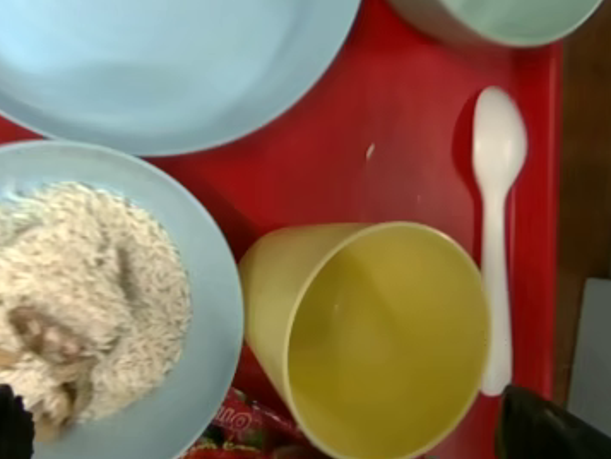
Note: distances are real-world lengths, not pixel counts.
The spot at pixel 237,314 and the spot at pixel 175,422 are 4.6 cm apart.
The estimated depth of the spot at pixel 582,95 from the camera is 31.6 cm.
From the lens, the spot at pixel 237,314 is about 19.1 cm away.
The spot at pixel 290,165 appears at a camera distance of 24.4 cm.
In this image, the depth of the spot at pixel 562,112 is roughly 31.1 cm.
